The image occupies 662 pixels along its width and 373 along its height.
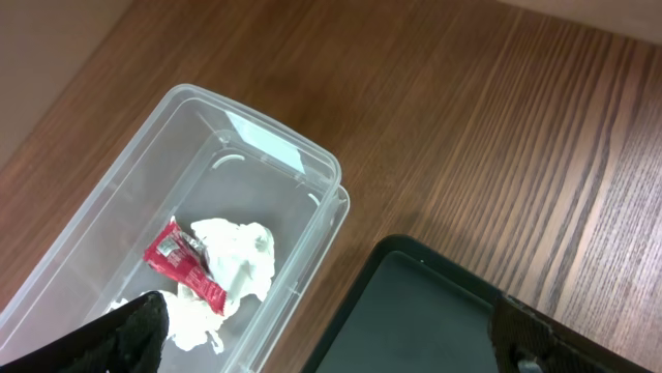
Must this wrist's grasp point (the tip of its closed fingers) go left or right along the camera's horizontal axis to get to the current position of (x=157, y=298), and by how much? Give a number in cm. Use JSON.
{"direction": "left", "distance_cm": 4.6}

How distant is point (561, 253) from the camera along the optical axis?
0.31m

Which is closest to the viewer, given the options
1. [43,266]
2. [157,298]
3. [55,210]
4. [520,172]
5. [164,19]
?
[157,298]

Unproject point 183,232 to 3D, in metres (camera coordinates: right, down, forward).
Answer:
(-0.150, 0.049, 0.347)

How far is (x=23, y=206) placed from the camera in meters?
0.41

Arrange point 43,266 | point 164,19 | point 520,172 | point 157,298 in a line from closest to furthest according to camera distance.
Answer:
point 157,298, point 43,266, point 520,172, point 164,19

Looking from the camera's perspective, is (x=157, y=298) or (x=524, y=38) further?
(x=524, y=38)

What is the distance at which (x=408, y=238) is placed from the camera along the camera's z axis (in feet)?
1.09

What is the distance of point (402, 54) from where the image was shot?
401 mm

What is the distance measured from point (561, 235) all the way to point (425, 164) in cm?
14.3

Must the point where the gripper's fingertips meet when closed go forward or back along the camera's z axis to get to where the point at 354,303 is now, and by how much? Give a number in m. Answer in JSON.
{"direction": "forward", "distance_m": 0.230}

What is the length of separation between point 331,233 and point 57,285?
0.832 feet

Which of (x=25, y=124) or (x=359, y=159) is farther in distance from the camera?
(x=25, y=124)

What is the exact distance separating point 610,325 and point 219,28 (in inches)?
21.37

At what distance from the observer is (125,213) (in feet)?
1.08

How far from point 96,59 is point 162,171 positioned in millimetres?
256

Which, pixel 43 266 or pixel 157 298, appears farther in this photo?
pixel 43 266

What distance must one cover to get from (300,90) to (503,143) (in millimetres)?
235

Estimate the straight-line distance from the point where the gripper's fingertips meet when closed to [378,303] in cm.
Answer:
24.5

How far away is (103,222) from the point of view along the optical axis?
0.31m

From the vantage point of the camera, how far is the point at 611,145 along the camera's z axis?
1.097ft

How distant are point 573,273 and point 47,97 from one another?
657 mm

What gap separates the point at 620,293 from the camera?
0.966 ft

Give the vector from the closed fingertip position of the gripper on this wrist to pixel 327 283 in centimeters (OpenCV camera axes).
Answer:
(0.0, 6.3, 23.9)

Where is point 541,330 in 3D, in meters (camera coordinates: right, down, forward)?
(0.047, 0.032, 0.073)

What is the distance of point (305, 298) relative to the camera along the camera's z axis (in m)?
0.33

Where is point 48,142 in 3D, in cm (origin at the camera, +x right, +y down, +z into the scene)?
(-37.0, -5.7, 43.9)
